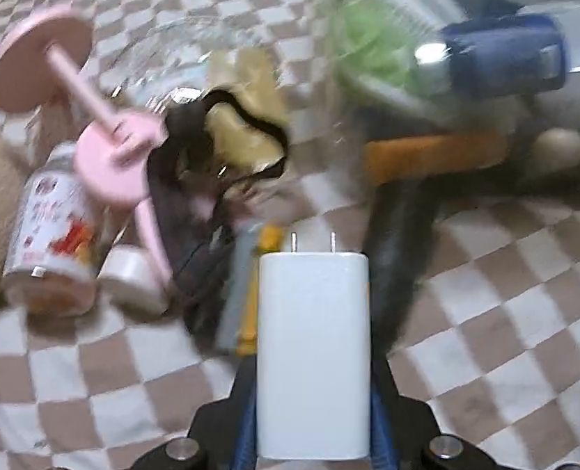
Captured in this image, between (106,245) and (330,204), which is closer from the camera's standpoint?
(106,245)

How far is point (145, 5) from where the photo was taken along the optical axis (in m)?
0.477

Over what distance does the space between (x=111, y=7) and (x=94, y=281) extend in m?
0.425

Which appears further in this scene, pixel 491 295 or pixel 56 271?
pixel 491 295

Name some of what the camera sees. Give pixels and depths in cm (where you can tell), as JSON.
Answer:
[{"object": "yellow torch", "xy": [244, 297], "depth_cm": 22.4}, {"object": "snack jar", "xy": [53, 234], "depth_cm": 23.4}, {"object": "pink dumbbell", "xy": [70, 88]}, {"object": "blue bottle", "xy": [502, 53]}, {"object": "black strap", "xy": [202, 172], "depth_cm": 25.9}, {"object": "white plug charger", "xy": [314, 338], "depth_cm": 10.5}]

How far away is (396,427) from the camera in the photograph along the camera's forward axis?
3.30 inches

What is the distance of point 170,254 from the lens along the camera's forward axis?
231mm

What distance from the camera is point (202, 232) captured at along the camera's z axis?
0.236 meters

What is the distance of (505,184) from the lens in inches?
12.17

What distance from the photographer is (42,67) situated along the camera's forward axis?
0.255 metres

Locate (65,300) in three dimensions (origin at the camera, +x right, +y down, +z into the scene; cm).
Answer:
(-14.7, 4.1, 24.9)

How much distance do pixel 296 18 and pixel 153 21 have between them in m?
0.171

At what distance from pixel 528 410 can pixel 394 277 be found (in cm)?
12.3

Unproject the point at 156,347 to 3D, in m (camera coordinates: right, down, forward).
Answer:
(-0.085, 0.070, 0.254)

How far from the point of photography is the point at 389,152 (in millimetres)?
275

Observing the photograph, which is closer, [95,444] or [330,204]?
[95,444]

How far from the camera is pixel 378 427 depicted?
0.088 metres

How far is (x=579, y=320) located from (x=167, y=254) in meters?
0.278
